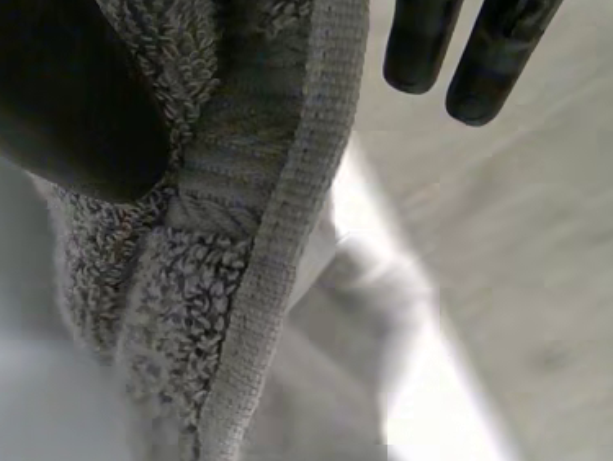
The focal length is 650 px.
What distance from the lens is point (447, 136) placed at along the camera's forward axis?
0.713m

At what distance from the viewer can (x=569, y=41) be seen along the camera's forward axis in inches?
26.22

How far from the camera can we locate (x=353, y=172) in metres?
0.740

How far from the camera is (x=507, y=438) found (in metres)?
0.620

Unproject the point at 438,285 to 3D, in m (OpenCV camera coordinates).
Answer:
(0.135, 0.057, 0.685)

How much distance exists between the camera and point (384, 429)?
46.9 centimetres

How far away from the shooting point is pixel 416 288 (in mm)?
674

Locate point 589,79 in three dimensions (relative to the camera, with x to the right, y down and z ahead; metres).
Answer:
(0.265, -0.142, 0.650)

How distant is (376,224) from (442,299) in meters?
0.102

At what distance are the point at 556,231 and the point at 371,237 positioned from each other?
170mm

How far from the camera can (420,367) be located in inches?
22.84

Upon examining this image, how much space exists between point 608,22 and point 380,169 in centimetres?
25.7

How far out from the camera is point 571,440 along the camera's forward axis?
0.593 meters

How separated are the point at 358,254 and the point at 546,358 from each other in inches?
7.74

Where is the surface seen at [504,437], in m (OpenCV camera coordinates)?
(0.184, 0.194, 0.622)

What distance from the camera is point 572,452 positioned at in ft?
1.938
